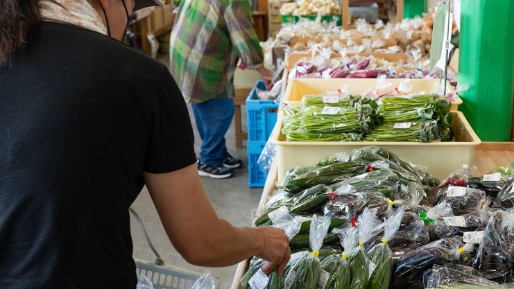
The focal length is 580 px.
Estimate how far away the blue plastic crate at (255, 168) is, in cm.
470.7
